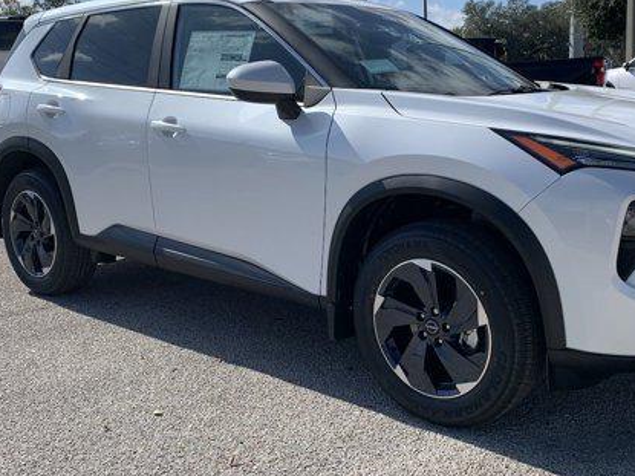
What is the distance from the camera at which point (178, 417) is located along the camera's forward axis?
135 inches

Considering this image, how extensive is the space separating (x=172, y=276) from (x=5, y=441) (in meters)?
2.44

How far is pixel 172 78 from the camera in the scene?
13.5ft

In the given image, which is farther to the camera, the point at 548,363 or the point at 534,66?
the point at 534,66

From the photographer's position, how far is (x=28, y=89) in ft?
16.3

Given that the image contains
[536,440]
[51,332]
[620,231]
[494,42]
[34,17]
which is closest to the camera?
[620,231]

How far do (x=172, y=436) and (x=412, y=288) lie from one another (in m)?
1.09

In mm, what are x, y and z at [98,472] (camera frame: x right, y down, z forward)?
(-767, 823, 3002)

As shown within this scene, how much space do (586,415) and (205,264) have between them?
1.84m

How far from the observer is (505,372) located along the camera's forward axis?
9.54 feet

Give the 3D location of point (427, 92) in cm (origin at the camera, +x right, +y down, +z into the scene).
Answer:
(47, -62, 344)

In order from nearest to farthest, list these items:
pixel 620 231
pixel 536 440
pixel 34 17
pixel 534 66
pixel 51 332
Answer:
1. pixel 620 231
2. pixel 536 440
3. pixel 51 332
4. pixel 34 17
5. pixel 534 66

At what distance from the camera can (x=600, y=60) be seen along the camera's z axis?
1265cm

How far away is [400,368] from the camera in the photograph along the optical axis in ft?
10.7

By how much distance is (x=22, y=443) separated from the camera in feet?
10.6

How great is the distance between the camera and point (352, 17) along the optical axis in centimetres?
400

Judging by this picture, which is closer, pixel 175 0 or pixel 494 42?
pixel 175 0

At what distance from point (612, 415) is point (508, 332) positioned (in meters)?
0.76

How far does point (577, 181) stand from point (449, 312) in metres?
0.72

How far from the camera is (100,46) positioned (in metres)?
4.63

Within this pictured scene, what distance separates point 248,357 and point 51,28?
249 cm

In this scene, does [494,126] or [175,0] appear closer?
[494,126]

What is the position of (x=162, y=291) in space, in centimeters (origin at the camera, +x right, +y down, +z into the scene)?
(-97, 33, 527)
